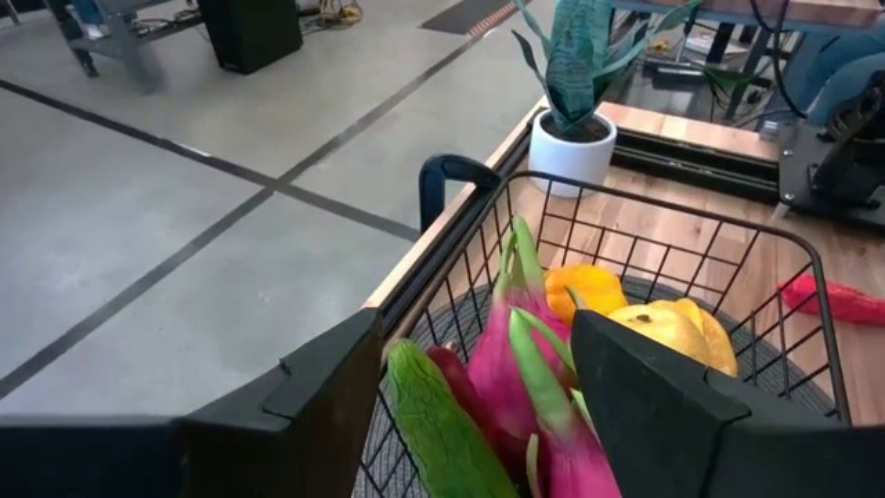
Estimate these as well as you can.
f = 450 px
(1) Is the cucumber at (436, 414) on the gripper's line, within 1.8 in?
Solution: no
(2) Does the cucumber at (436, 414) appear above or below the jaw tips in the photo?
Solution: below
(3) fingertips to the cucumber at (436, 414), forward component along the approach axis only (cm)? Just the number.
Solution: 8.9
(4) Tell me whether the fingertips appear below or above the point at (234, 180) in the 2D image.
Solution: below
